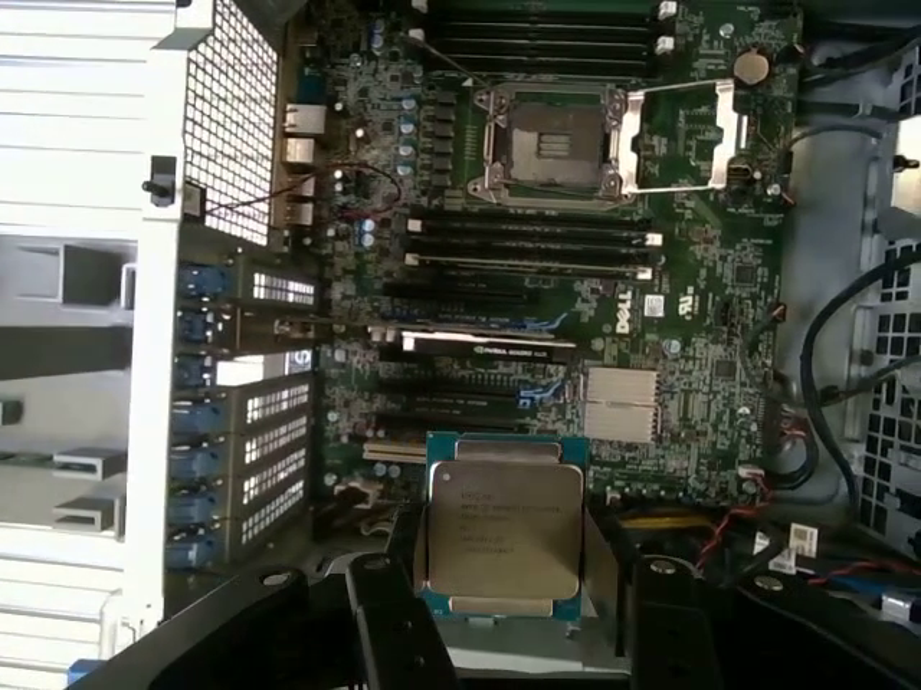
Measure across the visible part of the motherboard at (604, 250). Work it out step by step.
Real size: about 30.0 cm
Edge pixels: (299, 247), (781, 252)
Size in the image = sqrt((781 - 299)^2 + (252 - 247)^2) = 482 px
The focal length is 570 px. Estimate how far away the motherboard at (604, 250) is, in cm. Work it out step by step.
Distance from the camera = focal length * real size / size in the image = 570 * 30.0 / 482 = 35.5 cm
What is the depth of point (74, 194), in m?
0.401
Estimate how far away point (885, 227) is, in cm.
28.7
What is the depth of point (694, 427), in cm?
35.4
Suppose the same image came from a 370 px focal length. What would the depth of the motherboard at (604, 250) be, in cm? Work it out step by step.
Distance from the camera = focal length * real size / size in the image = 370 * 30.0 / 482 = 23.0 cm
